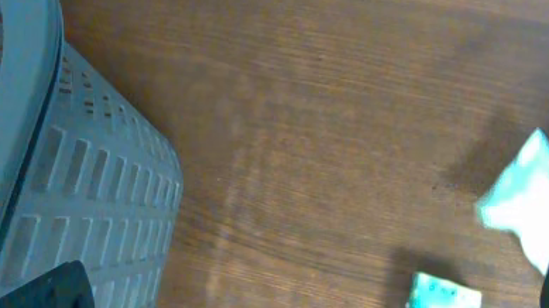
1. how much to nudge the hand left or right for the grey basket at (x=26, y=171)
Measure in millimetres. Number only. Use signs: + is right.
-99
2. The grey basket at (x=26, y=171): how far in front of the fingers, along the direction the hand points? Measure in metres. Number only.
0.059
